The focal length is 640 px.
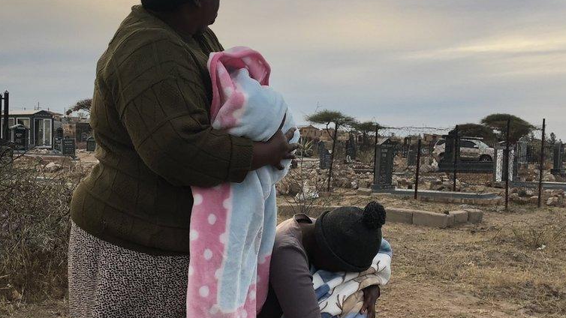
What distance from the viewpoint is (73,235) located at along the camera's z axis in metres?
1.85

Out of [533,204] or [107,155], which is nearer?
[107,155]

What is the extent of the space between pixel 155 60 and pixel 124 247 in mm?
505

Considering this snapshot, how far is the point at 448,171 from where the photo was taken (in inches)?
919

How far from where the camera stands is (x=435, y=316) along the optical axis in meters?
5.20

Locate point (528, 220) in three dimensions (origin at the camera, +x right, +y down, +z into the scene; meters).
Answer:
(4.56, 1.15, 11.84)

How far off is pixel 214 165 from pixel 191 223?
187mm

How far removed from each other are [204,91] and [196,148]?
0.64 feet

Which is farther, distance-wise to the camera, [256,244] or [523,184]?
[523,184]

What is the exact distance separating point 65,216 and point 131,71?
4.29 meters

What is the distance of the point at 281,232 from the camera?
2.25 m

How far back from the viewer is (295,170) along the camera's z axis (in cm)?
1154

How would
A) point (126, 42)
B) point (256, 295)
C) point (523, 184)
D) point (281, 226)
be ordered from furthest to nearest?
point (523, 184)
point (281, 226)
point (256, 295)
point (126, 42)

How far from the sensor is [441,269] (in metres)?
6.95

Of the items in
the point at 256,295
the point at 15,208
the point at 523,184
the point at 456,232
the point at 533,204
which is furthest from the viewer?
the point at 523,184

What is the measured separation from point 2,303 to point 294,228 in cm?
347

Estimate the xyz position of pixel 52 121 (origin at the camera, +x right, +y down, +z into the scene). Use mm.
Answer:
(-12932, -2122, 35656)

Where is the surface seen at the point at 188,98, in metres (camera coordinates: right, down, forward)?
(-0.23, -0.15, 1.56)

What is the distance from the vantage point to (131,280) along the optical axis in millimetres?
1685

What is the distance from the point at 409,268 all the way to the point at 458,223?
13.4 feet

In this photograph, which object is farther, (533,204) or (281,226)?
(533,204)

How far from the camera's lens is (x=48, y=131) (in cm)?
3636

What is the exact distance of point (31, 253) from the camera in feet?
17.3
